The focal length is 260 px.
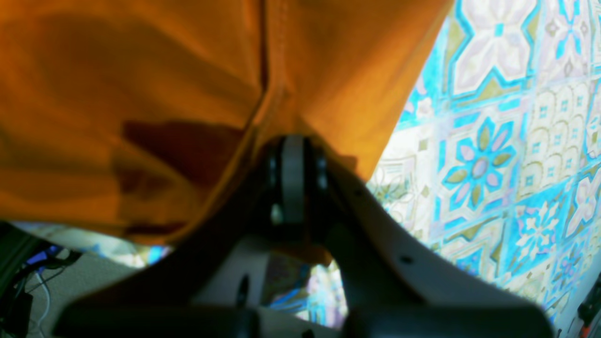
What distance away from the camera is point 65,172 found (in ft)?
0.317

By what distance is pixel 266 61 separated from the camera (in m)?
0.110

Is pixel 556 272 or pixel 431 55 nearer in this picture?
pixel 431 55

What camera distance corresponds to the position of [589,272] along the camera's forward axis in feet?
1.096

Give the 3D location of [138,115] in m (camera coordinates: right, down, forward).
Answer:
(-0.063, -0.022, 0.100)

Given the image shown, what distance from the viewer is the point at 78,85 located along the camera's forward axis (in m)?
0.092

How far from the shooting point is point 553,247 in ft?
0.893

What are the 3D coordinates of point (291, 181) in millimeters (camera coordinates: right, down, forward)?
(-3, 4, 95)

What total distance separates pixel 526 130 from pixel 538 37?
65 mm

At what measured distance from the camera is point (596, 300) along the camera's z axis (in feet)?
1.244

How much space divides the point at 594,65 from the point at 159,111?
12.54 inches

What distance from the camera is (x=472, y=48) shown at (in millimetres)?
154

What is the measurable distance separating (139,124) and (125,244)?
52 mm

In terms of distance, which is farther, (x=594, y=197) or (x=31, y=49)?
(x=594, y=197)

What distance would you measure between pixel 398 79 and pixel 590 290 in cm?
47.9

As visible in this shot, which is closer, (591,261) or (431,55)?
(431,55)

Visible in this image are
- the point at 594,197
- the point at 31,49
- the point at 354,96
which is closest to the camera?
the point at 31,49

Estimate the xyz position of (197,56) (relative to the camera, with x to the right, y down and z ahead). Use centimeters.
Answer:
(-4.0, -4.4, 10.0)

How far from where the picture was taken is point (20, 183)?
92 mm

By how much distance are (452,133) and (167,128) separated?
167mm

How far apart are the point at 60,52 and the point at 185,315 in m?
0.102

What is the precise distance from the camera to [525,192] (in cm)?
22.0

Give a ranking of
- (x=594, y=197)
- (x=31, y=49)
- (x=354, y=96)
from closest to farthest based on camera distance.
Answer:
(x=31, y=49) → (x=354, y=96) → (x=594, y=197)
